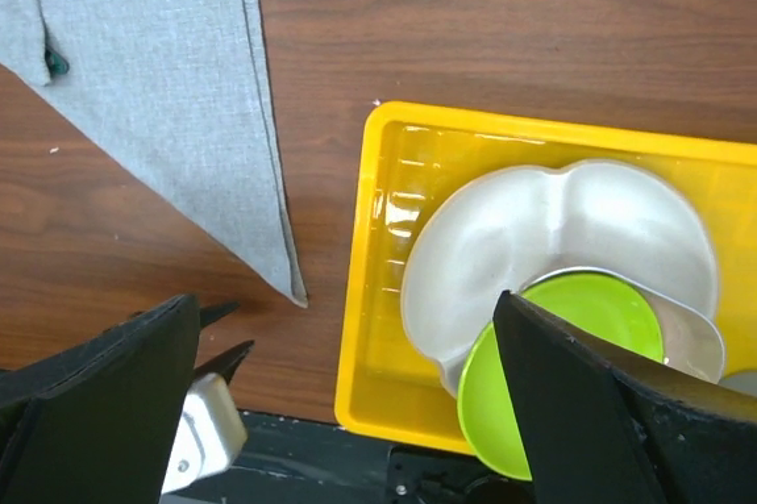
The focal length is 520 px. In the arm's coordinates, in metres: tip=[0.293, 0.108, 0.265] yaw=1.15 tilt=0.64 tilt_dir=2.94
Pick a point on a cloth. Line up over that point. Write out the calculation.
Cloth: pixel (148, 5)
Spot straight below the gripper: (403, 179)
Error right in the picture ≈ -0.193 m
Error up in the picture ≈ 0.128 m
Picture right, in the arm's axes = (cos(yaw), sin(yaw)) = (cos(1.15), sin(1.15)) = (0.408, 0.913)
Picture up, in the arm's axes = (-sin(yaw), cos(yaw)) = (-0.913, 0.408)
Move = error right × picture right + error up × picture up = -0.193 × (0.408, 0.913) + 0.128 × (-0.913, 0.408) = (-0.196, -0.124) m
Target = tip + move = (0.293, 0.108) + (-0.196, -0.124) = (0.097, -0.016) m
Length of the move = √((-0.196)² + (-0.124)²) = 0.232 m
Lined up before the move (within 0.02 m)? 0.232 ≥ 0.02, so no
